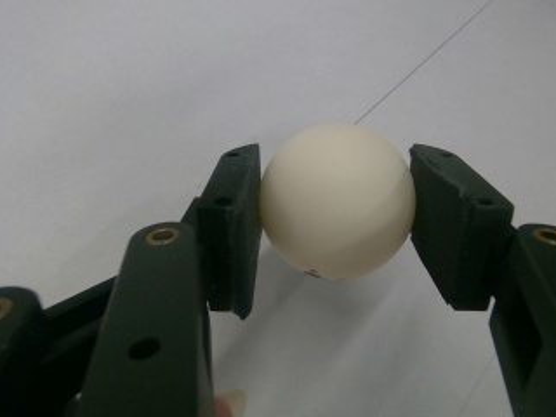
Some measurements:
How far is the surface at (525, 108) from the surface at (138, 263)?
~7.0 inches
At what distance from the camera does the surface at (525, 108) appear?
I'd estimate 6.5 inches.
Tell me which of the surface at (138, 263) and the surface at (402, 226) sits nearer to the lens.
the surface at (138, 263)
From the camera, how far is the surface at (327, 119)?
I'd estimate 5.9 inches.
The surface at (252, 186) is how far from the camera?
3.9 inches from the camera.
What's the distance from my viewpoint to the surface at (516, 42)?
7.2 inches.
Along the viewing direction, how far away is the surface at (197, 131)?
Close to 5.6 inches.
